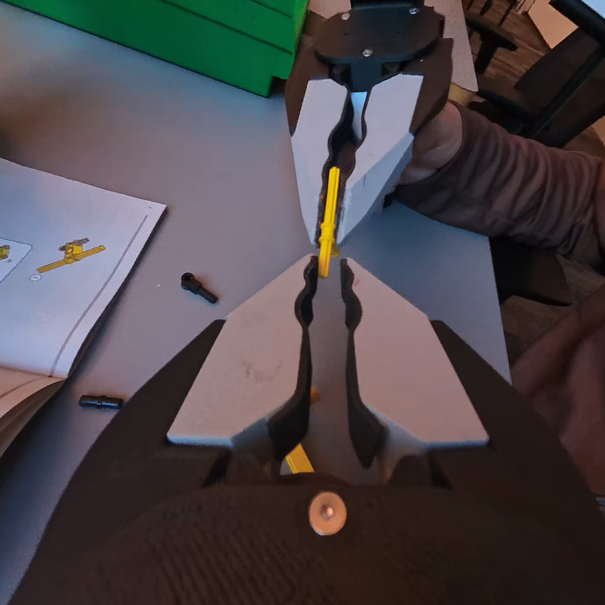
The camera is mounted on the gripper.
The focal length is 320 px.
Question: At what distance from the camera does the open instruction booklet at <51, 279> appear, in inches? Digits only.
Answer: 7.1

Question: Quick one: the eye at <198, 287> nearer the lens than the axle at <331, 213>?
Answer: no

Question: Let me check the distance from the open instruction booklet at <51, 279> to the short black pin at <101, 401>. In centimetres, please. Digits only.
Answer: 7.4

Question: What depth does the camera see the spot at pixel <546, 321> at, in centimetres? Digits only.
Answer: 134.0

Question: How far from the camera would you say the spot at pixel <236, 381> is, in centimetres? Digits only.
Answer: 7.9

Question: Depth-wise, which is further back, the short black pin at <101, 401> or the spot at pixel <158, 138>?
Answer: spot at pixel <158, 138>

